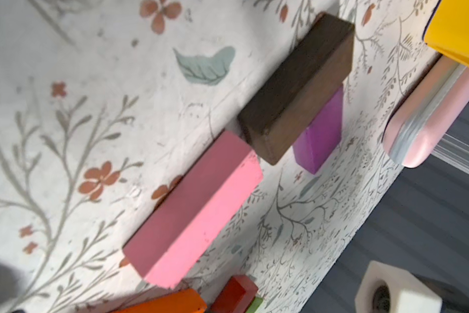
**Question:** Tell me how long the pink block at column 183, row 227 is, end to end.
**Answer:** around 2.3 inches

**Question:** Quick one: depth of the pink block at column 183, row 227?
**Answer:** around 4.8 inches

